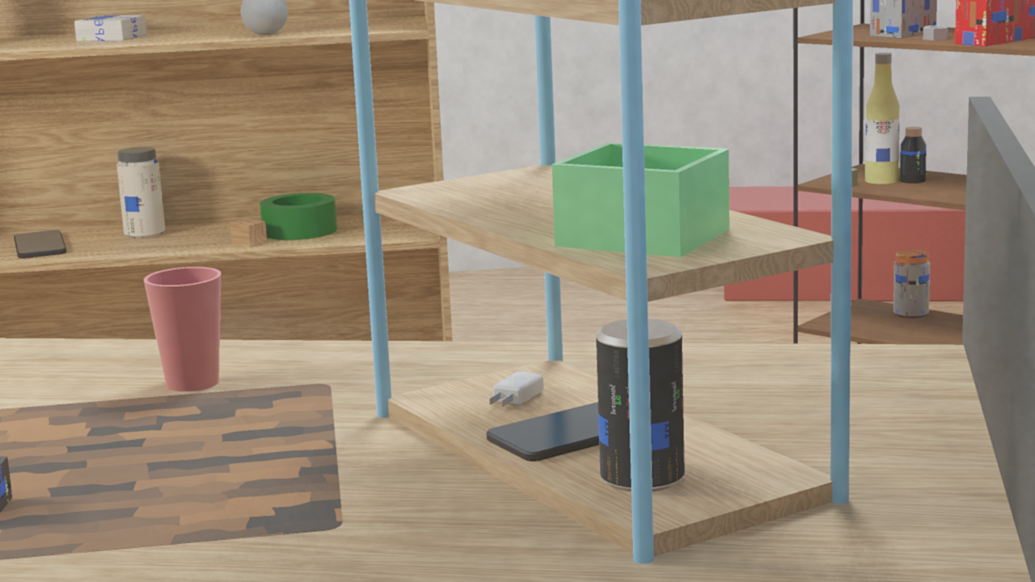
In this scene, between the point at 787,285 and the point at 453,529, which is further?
the point at 787,285

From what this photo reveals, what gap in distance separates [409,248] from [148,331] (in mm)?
497

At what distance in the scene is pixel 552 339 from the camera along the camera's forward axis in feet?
5.430

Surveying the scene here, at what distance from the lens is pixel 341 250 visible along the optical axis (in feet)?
8.210

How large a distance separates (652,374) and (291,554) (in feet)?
0.986

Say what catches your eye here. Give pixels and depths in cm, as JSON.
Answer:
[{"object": "bin", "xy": [670, 198], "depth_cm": 124.1}, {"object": "charger", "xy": [517, 389], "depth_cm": 153.1}]

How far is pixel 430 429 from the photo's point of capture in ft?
4.933

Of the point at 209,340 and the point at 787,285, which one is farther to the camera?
the point at 787,285

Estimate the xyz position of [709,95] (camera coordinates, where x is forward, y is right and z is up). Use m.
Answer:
(4.769, 0.530, 0.539)

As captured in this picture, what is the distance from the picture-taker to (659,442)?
1.312 m

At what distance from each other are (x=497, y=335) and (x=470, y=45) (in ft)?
3.002

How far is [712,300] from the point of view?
4436 mm

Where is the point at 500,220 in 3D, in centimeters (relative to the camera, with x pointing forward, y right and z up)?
(139.3, -1.3, 5.7)

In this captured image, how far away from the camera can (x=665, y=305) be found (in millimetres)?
4403

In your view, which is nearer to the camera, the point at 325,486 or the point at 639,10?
the point at 639,10

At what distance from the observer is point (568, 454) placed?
1.411m

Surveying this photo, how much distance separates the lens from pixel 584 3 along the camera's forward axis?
1.187 m

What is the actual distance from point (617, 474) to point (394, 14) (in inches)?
57.00
